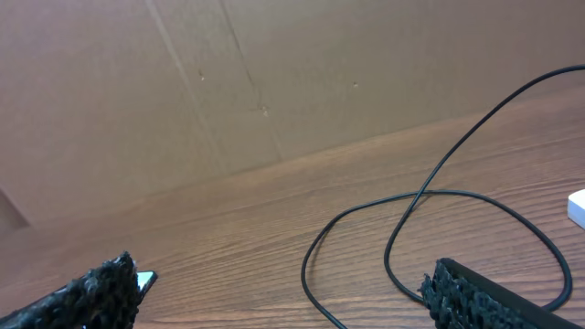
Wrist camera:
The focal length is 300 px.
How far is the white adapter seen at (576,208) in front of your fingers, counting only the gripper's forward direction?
Around 16.7 cm to go.
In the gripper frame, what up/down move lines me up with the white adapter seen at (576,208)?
The gripper should go 8.4 cm down.
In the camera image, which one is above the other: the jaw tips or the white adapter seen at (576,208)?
The white adapter seen at (576,208) appears above the jaw tips in the camera image.
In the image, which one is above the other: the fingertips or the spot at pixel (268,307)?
The fingertips appear above the spot at pixel (268,307) in the image.
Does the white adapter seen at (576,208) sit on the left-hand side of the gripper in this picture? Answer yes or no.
No
